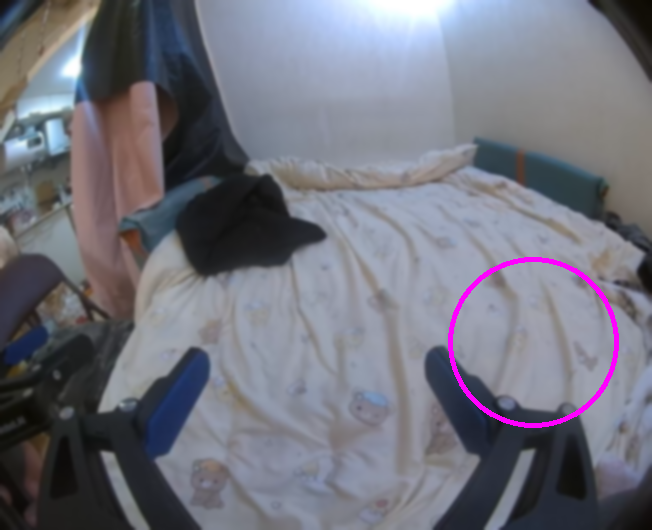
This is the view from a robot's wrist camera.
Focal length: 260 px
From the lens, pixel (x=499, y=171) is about one hundred one centimetres away.
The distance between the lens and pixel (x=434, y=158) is one hundred four centimetres.
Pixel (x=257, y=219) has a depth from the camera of sixty-one centimetres.
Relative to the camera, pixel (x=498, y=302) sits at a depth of thirty-seven centimetres.
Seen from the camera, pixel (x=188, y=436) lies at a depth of twenty-four centimetres.
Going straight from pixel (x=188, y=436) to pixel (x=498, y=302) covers fifty-one centimetres.
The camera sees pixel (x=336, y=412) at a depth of twenty-seven centimetres.
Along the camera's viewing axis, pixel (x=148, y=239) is fifty centimetres out.
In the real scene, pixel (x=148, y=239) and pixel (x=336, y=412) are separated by fifty-four centimetres, point to point.
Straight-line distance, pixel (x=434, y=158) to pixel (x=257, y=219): eighty-seven centimetres.
